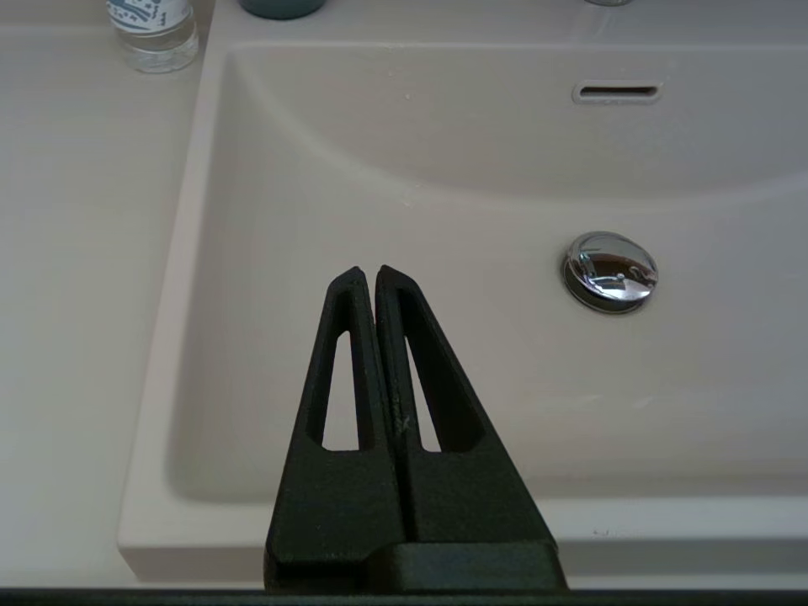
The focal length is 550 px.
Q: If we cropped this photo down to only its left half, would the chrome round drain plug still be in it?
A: no
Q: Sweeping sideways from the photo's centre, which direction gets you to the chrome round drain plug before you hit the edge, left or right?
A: right
